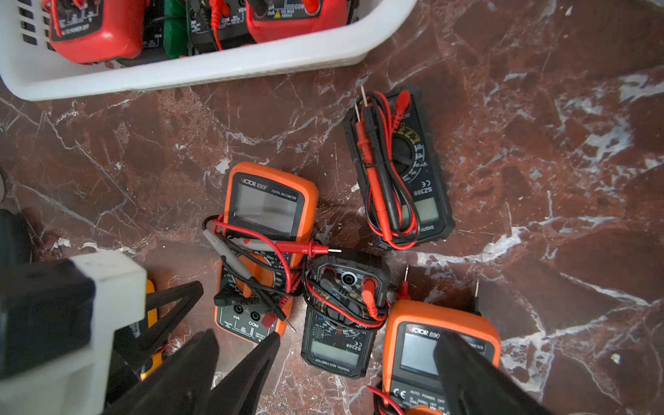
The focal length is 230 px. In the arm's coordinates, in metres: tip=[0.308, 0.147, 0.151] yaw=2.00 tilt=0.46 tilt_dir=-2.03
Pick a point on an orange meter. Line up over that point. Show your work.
Orange meter: pixel (418, 322)
Spot straight below the gripper: (363, 261)
Error right in the image ≈ 0.045 m
Error up in the image ≈ -0.041 m
Image right, in the arm's axes = (cos(yaw), sin(yaw)) = (cos(2.00), sin(2.00)) = (-0.416, 0.909)
Image up, in the arm's axes = (-sin(yaw), cos(yaw)) = (-0.909, -0.416)
Move = error right × image right + error up × image up = 0.045 × (-0.416, 0.909) + (-0.041) × (-0.909, -0.416) = (0.019, 0.058) m
Goal = tip + move = (0.308, 0.147) + (0.019, 0.058) = (0.327, 0.205) m
Length of the move = √(0.019² + 0.058²) = 0.061 m
Already lined up (within 0.02 m)? 0.061 ≥ 0.02, so no
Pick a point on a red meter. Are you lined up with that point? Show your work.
Red meter: pixel (282, 19)
Spot straight below the gripper: (363, 261)
Error right in the image ≈ -0.058 m
Error up in the image ≈ 0.169 m
Image right, in the arm's axes = (cos(yaw), sin(yaw)) = (cos(2.00), sin(2.00)) = (-0.416, 0.909)
Image up, in the arm's axes = (-sin(yaw), cos(yaw)) = (-0.909, -0.416)
Move = error right × image right + error up × image up = -0.058 × (-0.416, 0.909) + 0.169 × (-0.909, -0.416) = (-0.129, -0.123) m
Goal = tip + move = (0.308, 0.147) + (-0.129, -0.123) = (0.179, 0.024) m
Length of the move = √((-0.129)² + (-0.123)²) = 0.178 m
Lined up (within 0.02 m)? 0.178 ≥ 0.02, so no
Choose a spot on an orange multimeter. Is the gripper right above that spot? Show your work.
Orange multimeter: pixel (270, 197)
Spot straight below the gripper: (363, 261)
Error right in the image ≈ -0.079 m
Error up in the image ≈ 0.047 m
Image right, in the arm's axes = (cos(yaw), sin(yaw)) = (cos(2.00), sin(2.00)) = (-0.416, 0.909)
Image up, in the arm's axes = (-sin(yaw), cos(yaw)) = (-0.909, -0.416)
Move = error right × image right + error up × image up = -0.079 × (-0.416, 0.909) + 0.047 × (-0.909, -0.416) = (-0.010, -0.091) m
Goal = tip + move = (0.308, 0.147) + (-0.010, -0.091) = (0.298, 0.056) m
Length of the move = √((-0.010)² + (-0.091)²) = 0.092 m
Lined up (within 0.02 m)? 0.092 ≥ 0.02, so no
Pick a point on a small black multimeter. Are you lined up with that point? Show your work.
Small black multimeter: pixel (337, 346)
Spot straight below the gripper: (363, 261)
Error right in the image ≈ -0.023 m
Error up in the image ≈ -0.082 m
Image right, in the arm's axes = (cos(yaw), sin(yaw)) = (cos(2.00), sin(2.00)) = (-0.416, 0.909)
Image up, in the arm's axes = (-sin(yaw), cos(yaw)) = (-0.909, -0.416)
Move = error right × image right + error up × image up = -0.023 × (-0.416, 0.909) + (-0.082) × (-0.909, -0.416) = (0.084, 0.013) m
Goal = tip + move = (0.308, 0.147) + (0.084, 0.013) = (0.392, 0.160) m
Length of the move = √(0.084² + 0.013²) = 0.085 m
Lined up (within 0.02 m)? 0.085 ≥ 0.02, so no
